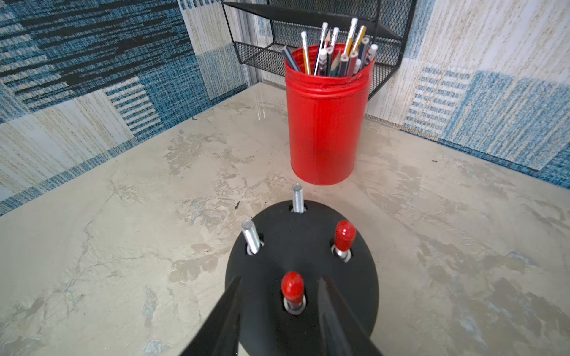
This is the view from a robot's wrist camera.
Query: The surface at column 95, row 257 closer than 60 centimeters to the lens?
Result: yes
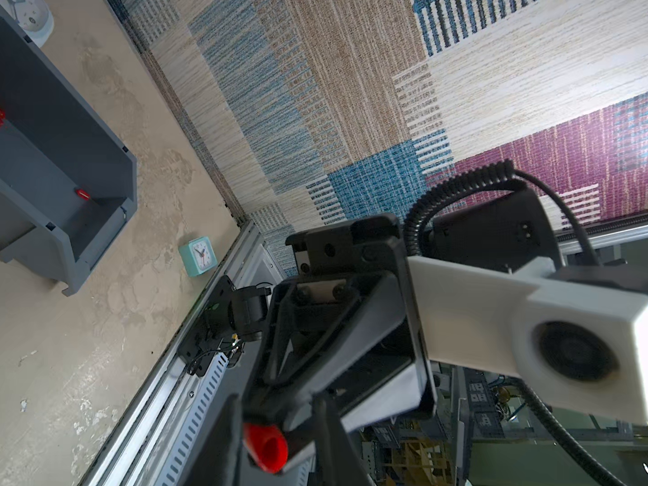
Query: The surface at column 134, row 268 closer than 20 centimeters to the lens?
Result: no
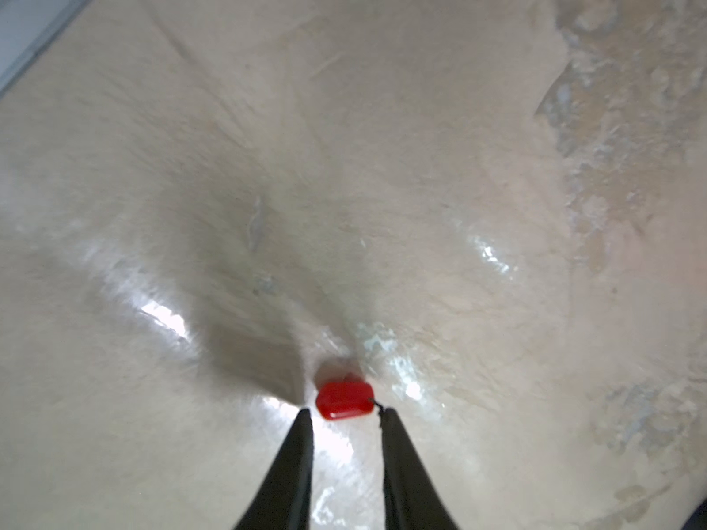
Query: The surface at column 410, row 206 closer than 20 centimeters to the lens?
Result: yes
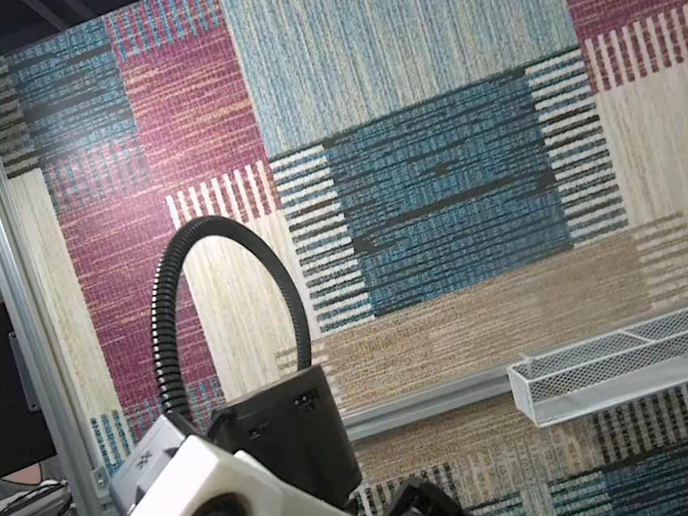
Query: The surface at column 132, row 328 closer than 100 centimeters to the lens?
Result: yes
